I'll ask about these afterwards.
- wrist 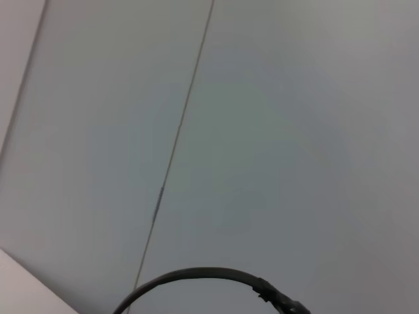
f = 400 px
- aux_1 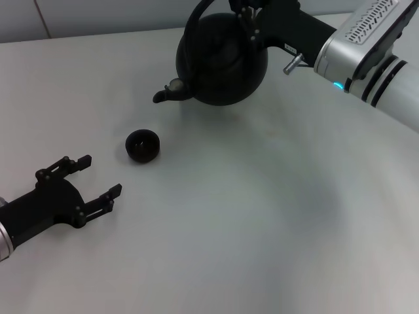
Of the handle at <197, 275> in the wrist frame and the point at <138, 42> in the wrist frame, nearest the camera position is the handle at <197, 275> in the wrist frame.
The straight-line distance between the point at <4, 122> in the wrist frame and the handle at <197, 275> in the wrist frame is 48.4cm.
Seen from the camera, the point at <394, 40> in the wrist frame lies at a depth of 38.0cm.
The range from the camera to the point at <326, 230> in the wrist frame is 38.8cm.
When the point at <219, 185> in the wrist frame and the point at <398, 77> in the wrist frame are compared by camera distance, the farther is the point at <219, 185> in the wrist frame.
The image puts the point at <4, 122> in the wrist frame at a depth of 72.6cm.
